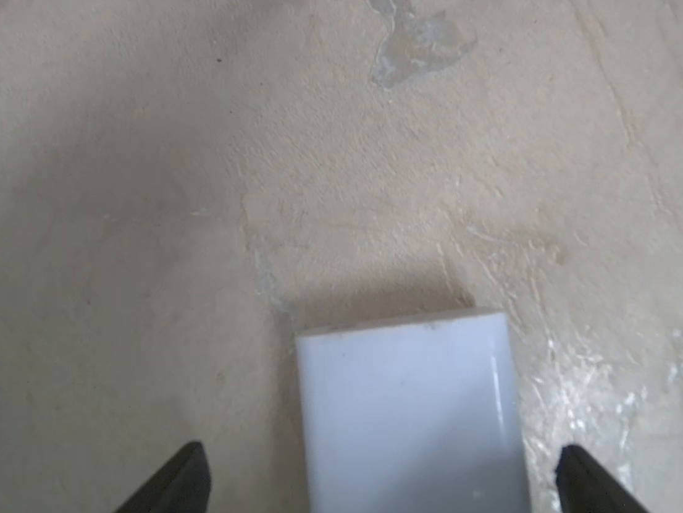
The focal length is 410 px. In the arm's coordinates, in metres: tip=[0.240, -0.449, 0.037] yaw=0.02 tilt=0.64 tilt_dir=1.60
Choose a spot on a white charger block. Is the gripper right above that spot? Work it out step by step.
White charger block: pixel (414, 439)
Going straight down, the gripper lands at: (389, 465)
Error right in the picture ~ 0.005 m
Error up in the picture ~ 0.007 m
Picture right, in the arm's axes = (cos(yaw), sin(yaw)) = (cos(0.02), sin(0.02)) = (1.000, 0.020)
Picture up, in the arm's axes = (-sin(yaw), cos(yaw)) = (-0.020, 1.000)
Move = error right * picture right + error up * picture up = 0.005 * (1.000, 0.020) + 0.007 * (-0.020, 1.000) = (0.005, 0.007) m
Goal = tip + move = (0.240, -0.449) + (0.005, 0.007) = (0.245, -0.442) m
Distance to move = sqrt(0.005**2 + 0.007**2) = 0.009 m
Lined up (within 0.02 m)? 0.009 < 0.02, so yes
